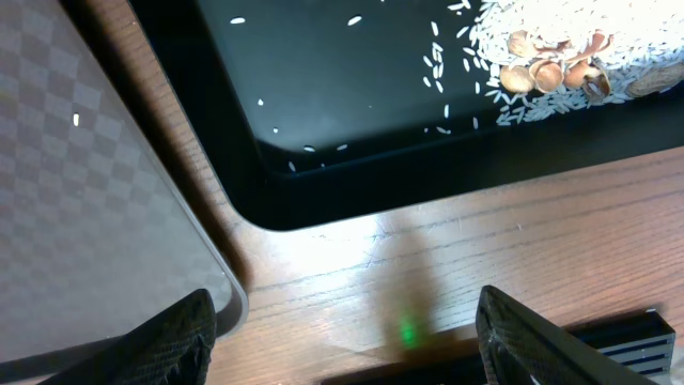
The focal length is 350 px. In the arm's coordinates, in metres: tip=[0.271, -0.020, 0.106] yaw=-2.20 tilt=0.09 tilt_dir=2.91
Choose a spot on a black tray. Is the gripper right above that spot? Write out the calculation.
Black tray: pixel (333, 74)
Spot straight below the gripper: (332, 150)
Offset right in the image ≈ 0.001 m
Offset up in the image ≈ 0.043 m
Image right, in the arm's axes = (cos(yaw), sin(yaw)) = (cos(-2.20), sin(-2.20)) = (-0.589, -0.808)
Image up, in the arm's axes = (-sin(yaw), cos(yaw)) = (0.808, -0.589)
Move = offset right * image right + offset up * image up = 0.001 * (-0.589, -0.808) + 0.043 * (0.808, -0.589) = (0.034, -0.026) m
Goal = tip + move = (0.271, -0.020) + (0.034, -0.026) = (0.305, -0.046) m
Distance to move = sqrt(0.034^2 + (-0.026)^2) = 0.043 m
Lined up (within 0.02 m)? 0.043 >= 0.02, so no
